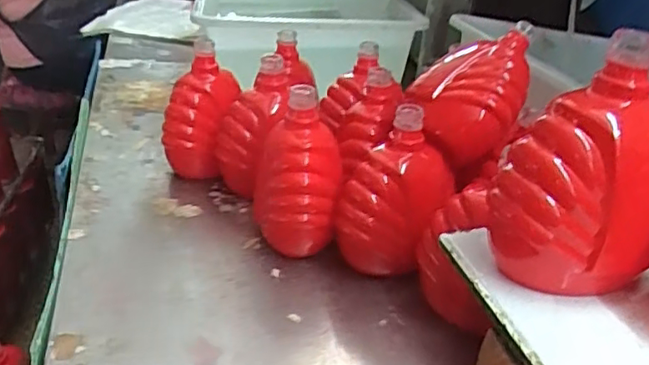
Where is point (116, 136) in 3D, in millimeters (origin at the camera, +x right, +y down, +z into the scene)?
(-319, -71, 941)

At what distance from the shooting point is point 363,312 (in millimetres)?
587

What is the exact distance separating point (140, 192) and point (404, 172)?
1.178ft

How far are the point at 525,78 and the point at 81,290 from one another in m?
0.485

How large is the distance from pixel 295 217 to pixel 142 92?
22.76 inches

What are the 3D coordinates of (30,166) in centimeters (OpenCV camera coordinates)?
(-76.6, -4.2, 160.0)

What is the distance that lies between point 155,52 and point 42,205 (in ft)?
1.916

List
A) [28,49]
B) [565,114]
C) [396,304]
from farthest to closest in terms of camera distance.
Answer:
[28,49] → [396,304] → [565,114]

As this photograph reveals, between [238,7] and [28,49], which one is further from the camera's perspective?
[28,49]

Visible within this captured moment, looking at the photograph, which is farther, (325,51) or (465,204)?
(325,51)

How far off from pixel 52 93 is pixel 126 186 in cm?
114.8

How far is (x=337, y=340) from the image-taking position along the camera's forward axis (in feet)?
1.807

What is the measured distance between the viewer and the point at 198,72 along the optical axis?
0.788m

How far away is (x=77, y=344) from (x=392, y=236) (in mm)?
305

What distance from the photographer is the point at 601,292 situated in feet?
1.363

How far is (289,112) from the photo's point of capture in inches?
25.01

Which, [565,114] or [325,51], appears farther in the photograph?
[325,51]

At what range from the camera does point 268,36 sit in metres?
0.949

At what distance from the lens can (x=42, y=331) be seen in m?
0.531

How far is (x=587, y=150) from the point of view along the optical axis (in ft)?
1.278

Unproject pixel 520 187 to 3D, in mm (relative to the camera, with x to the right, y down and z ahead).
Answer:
(126, 3, 396)

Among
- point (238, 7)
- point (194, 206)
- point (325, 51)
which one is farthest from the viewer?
point (238, 7)

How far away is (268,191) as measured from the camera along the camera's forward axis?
645 mm
